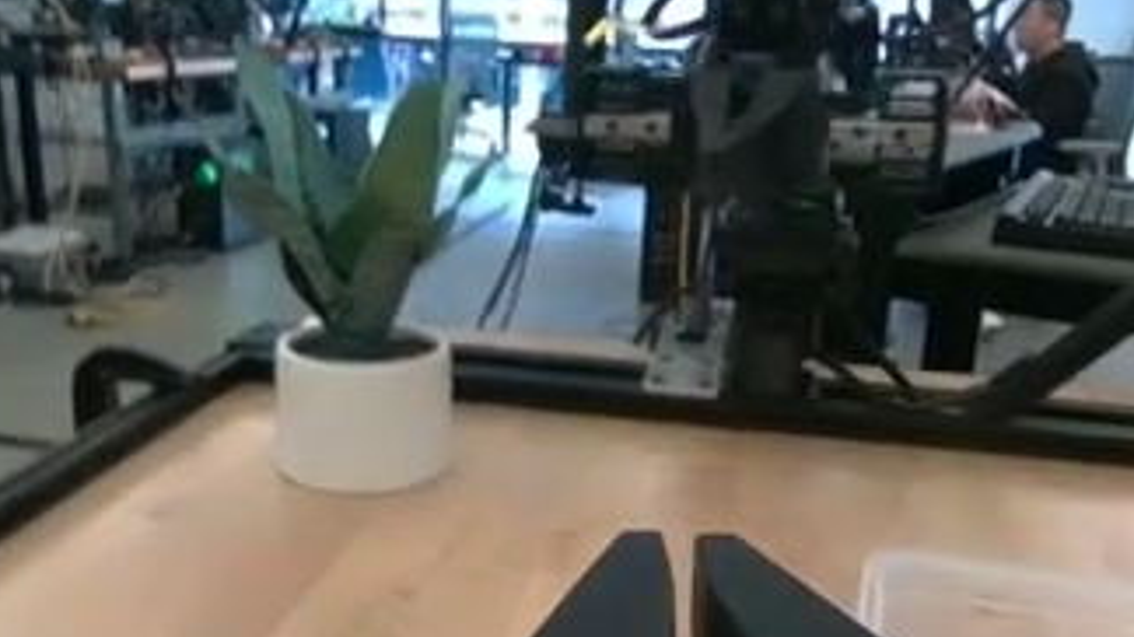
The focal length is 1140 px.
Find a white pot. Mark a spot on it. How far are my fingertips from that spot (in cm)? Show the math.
Where the fingertips would meet: pixel (691, 594), depth ≈ 11.0 cm
White pot: pixel (362, 414), depth ≈ 59.5 cm
Forward = object depth − fingertip depth = 59.5 − 11.0 = 48.5 cm
Right of the fingertips ≈ -12.7 cm
Down from the fingertips ≈ -0.9 cm
Distance = √(forward² + right² + down²) = √(48.5² + (-12.7)² + (-0.9)²) = 50.1 cm
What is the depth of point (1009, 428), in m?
0.712
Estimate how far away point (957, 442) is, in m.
0.718
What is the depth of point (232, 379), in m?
0.753
